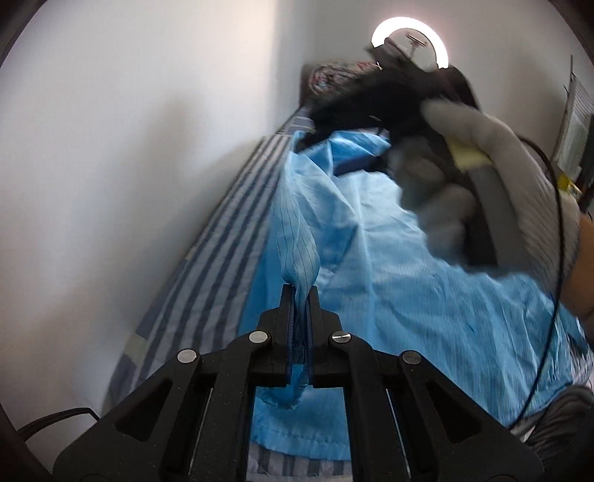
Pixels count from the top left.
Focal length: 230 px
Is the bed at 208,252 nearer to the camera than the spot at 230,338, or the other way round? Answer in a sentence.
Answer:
In this photo, of the spot at 230,338 and the bed at 208,252, the one closer to the camera is the spot at 230,338.
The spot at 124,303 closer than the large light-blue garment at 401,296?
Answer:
yes
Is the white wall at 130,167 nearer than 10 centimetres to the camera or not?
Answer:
no
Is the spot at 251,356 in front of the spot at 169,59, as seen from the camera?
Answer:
yes
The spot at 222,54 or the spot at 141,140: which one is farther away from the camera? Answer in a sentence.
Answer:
In this photo, of the spot at 222,54 and the spot at 141,140, the more distant one is the spot at 222,54.
